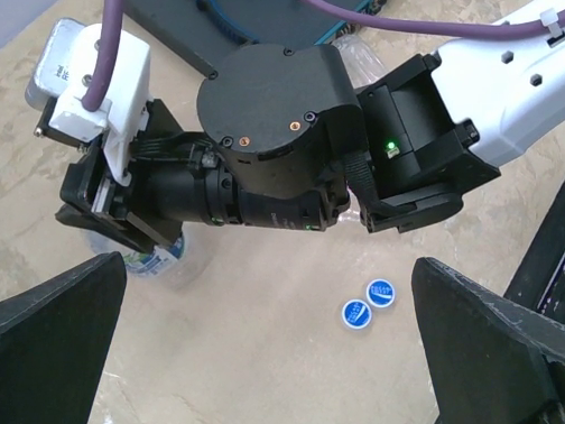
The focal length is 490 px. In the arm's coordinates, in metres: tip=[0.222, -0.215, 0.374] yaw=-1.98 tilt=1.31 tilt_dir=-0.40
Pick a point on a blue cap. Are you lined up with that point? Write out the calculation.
Blue cap: pixel (381, 294)
Spot straight below the gripper: (299, 377)
Offset right in the image ≈ 0.085 m
Offset up in the image ≈ 0.078 m
Image right, in the arm's axes = (cos(yaw), sin(yaw)) = (cos(-1.98), sin(-1.98)) = (-0.398, -0.917)
Image up, in the arm's axes = (-sin(yaw), cos(yaw)) = (0.917, -0.398)
Move = offset right × image right + offset up × image up = 0.085 × (-0.398, -0.917) + 0.078 × (0.917, -0.398) = (0.038, -0.109) m
New position = tip + move = (0.222, -0.215) + (0.038, -0.109) = (0.260, -0.324) m
Distance to move = √(0.038² + (-0.109)²) = 0.115 m
Lined up (within 0.02 m)? 0.115 ≥ 0.02, so no
